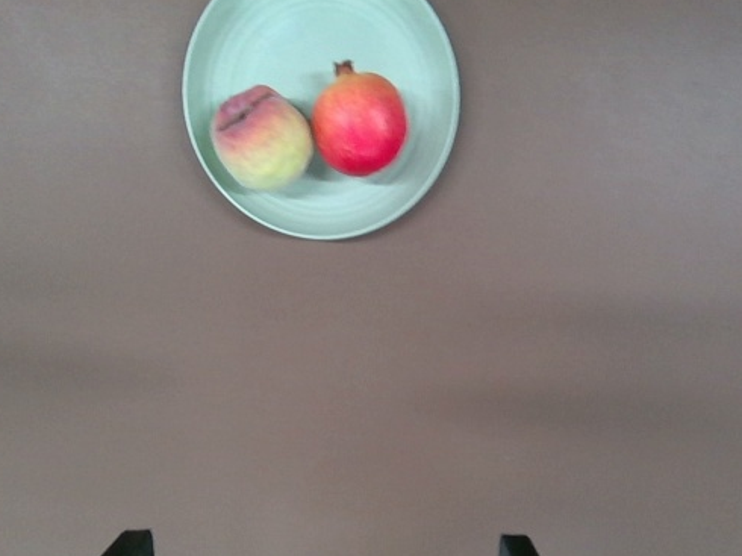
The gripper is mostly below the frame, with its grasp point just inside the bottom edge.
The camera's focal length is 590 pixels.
Q1. what's the in-plane offset to the peach-coloured fruit at pixel (x=261, y=134) from the tool tip's line
In cm, please. No need to be exact. Reply in plain English.
A1. Go 7 cm to the left and 18 cm up.

Q2. What tool-frame translation puts the tip on the red fruit at pixel (x=358, y=112) in cm? No need to be exact. Reply in plain English.
A2. Move the gripper 0 cm to the right, 19 cm up and 30 cm forward.

Q3. How much farther forward along the tool axis is the peach-coloured fruit at pixel (x=261, y=134) than the fingertips in cm? No need to be exact. Reply in plain English.
A3. 29 cm.

